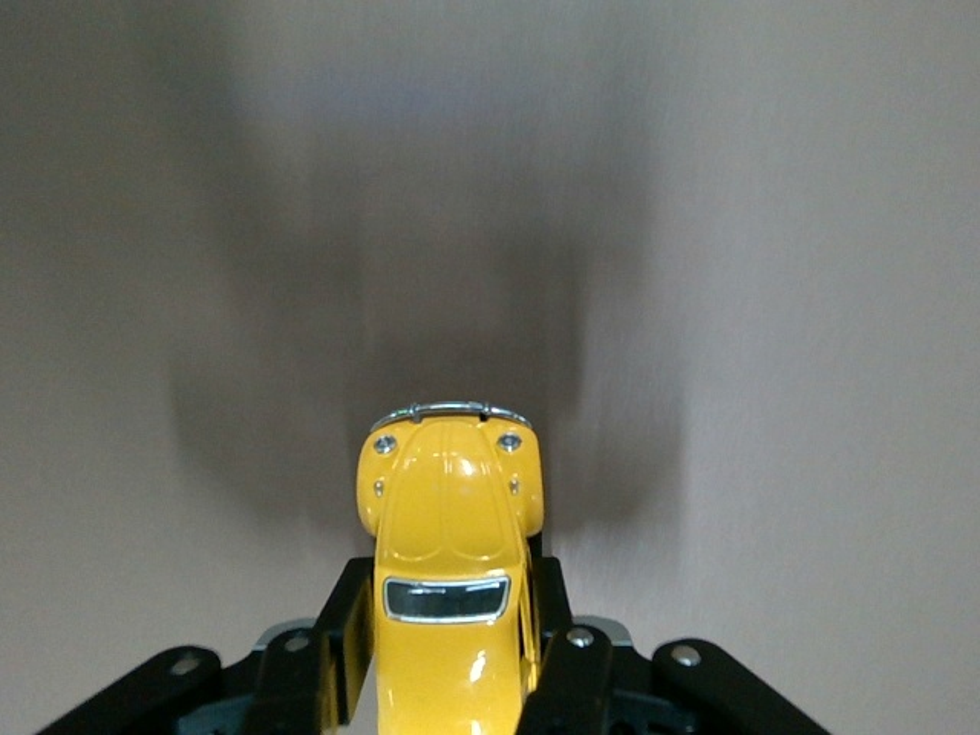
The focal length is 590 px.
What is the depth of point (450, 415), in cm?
14.4
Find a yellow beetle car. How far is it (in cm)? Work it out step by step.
Location: (450, 493)
Endpoints: (375, 568), (530, 568)
Apparent size = 530 - 375 = 155 px
Physical size ~ 3.4 cm
Distance = focal length * physical size / apparent size = 590 * 3.4 / 155 = 12.9 cm
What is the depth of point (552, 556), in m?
0.156
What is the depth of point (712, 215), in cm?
15.1
